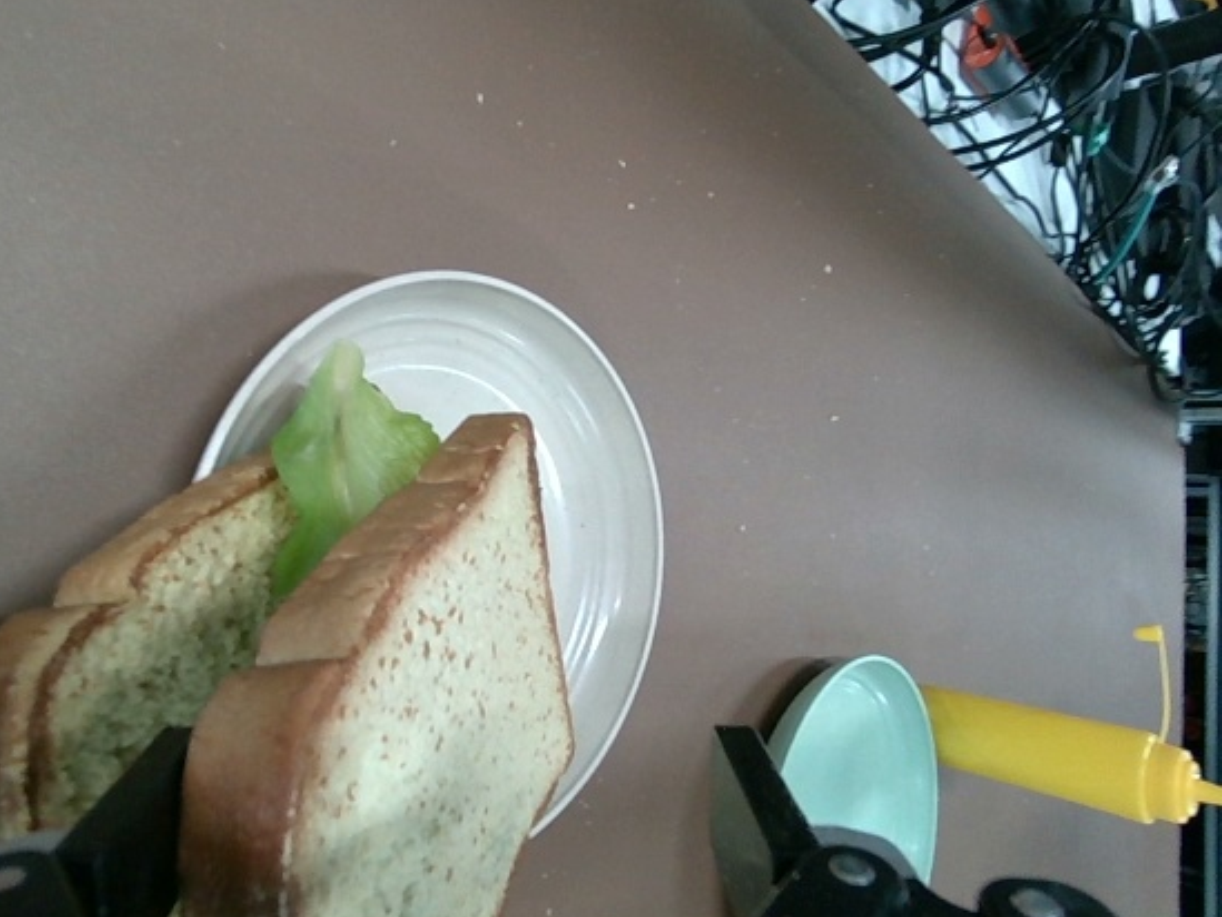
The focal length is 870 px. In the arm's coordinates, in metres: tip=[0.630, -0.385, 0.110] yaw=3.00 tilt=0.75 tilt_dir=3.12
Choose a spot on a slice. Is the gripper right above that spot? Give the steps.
Slice: pixel (372, 771)
Going straight down, the gripper lands at: (449, 739)
Gap right in the image ≈ -0.023 m
Gap up in the image ≈ 0.004 m
Image right, in the arm's axes = (cos(yaw), sin(yaw)) = (cos(3.00), sin(3.00)) = (-0.990, 0.141)
Image up, in the arm's axes = (-sin(yaw), cos(yaw)) = (-0.141, -0.990)
Move = gap right · image right + gap up · image up = -0.023 · (-0.990, 0.141) + 0.004 · (-0.141, -0.990) = (0.022, -0.007) m
Goal = tip + move = (0.630, -0.385) + (0.022, -0.007) = (0.652, -0.392) m
Length of the move = √(0.022² + (-0.007)²) = 0.023 m
Lined up (within 0.02 m)? 0.023 ≥ 0.02, so no
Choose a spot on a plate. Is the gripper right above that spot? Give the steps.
Plate: pixel (457, 343)
Going straight down, the gripper lands at: (449, 739)
Gap right in the image ≈ 0.084 m
Gap up in the image ≈ 0.088 m
Image right, in the arm's axes = (cos(yaw), sin(yaw)) = (cos(3.00), sin(3.00)) = (-0.990, 0.141)
Image up, in the arm's axes = (-sin(yaw), cos(yaw)) = (-0.141, -0.990)
Move = gap right · image right + gap up · image up = 0.084 · (-0.990, 0.141) + 0.088 · (-0.141, -0.990) = (-0.096, -0.075) m
Goal = tip + move = (0.630, -0.385) + (-0.096, -0.075) = (0.534, -0.460) m
Length of the move = √((-0.096)² + (-0.075)²) = 0.122 m
Lined up (within 0.02 m)? 0.122 ≥ 0.02, so no
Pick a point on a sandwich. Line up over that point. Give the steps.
Sandwich: pixel (372, 708)
Going straight down, the gripper lands at: (449, 739)
Gap right in the image ≈ -0.022 m
Gap up in the image ≈ 0.014 m
Image right, in the arm's axes = (cos(yaw), sin(yaw)) = (cos(3.00), sin(3.00)) = (-0.990, 0.141)
Image up, in the arm's axes = (-sin(yaw), cos(yaw)) = (-0.141, -0.990)
Move = gap right · image right + gap up · image up = -0.022 · (-0.990, 0.141) + 0.014 · (-0.141, -0.990) = (0.020, -0.017) m
Goal = tip + move = (0.630, -0.385) + (0.020, -0.017) = (0.650, -0.402) m
Length of the move = √(0.020² + (-0.017)²) = 0.026 m
Already lined up (within 0.02 m)? 0.026 ≥ 0.02, so no
